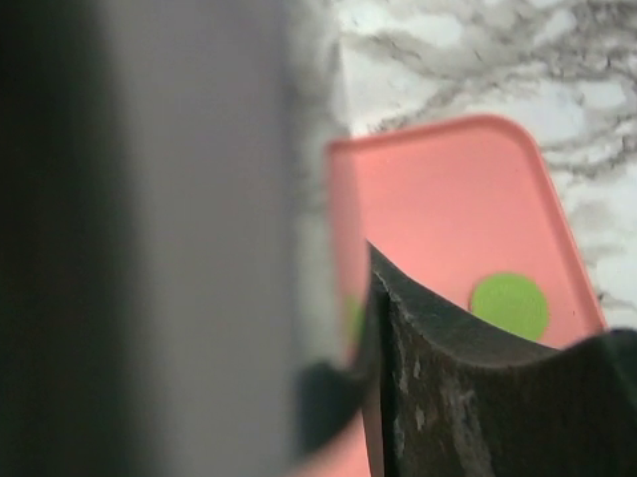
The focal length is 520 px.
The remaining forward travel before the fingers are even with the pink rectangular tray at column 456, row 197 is 13.4 cm.
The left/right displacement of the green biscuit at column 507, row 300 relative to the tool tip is 14.1 cm to the right.
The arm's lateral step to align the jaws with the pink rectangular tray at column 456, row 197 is 12.1 cm to the right.
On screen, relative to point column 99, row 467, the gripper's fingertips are higher.
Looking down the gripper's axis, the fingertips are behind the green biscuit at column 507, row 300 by 6.6 cm.
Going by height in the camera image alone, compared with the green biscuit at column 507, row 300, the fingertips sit higher.
